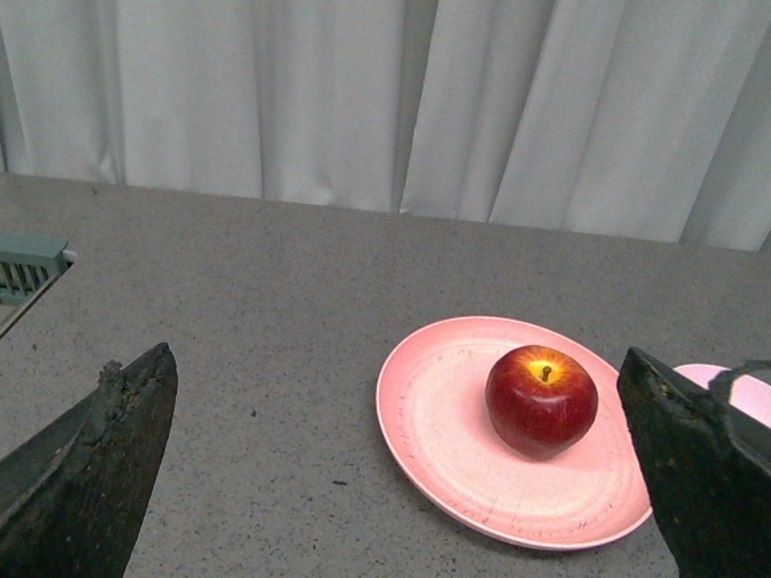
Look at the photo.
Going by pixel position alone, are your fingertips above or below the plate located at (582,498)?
Above.

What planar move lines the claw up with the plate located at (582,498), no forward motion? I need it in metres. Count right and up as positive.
(0.167, -0.277)

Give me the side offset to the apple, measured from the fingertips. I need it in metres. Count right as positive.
0.133

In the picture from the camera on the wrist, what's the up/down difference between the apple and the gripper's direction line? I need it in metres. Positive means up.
-0.207

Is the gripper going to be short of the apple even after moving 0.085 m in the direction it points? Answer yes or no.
Yes.

